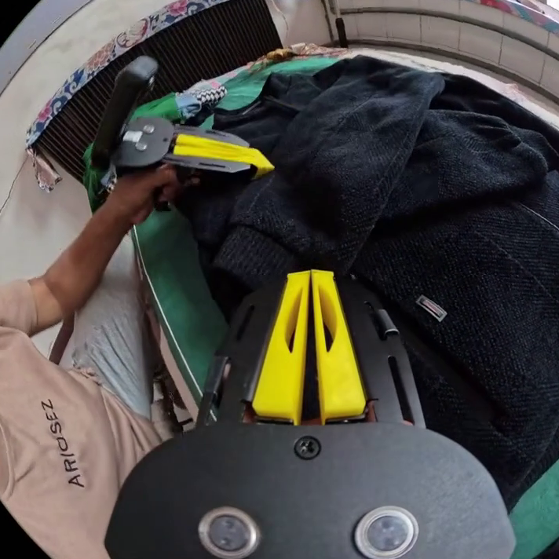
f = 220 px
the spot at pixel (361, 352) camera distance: 7.2 centimetres.
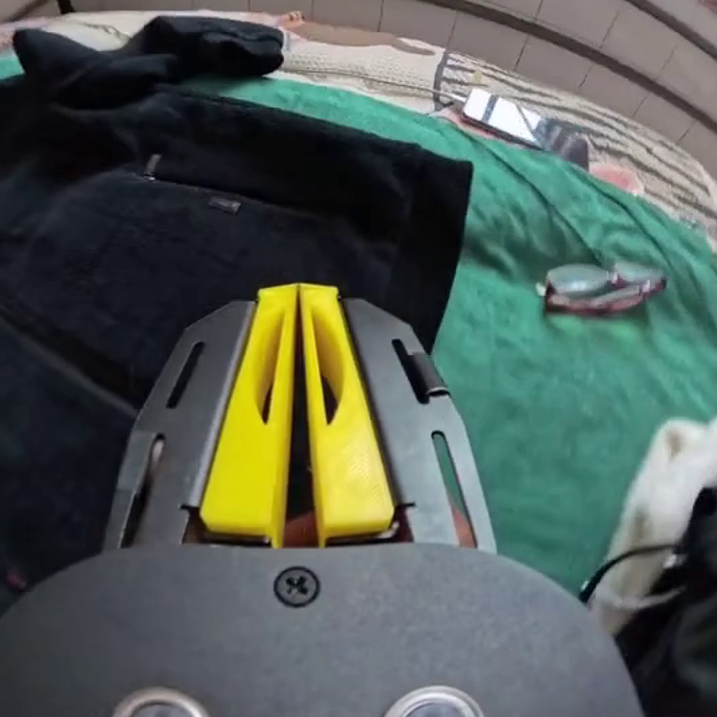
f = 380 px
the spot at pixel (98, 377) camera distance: 20.9 centimetres.
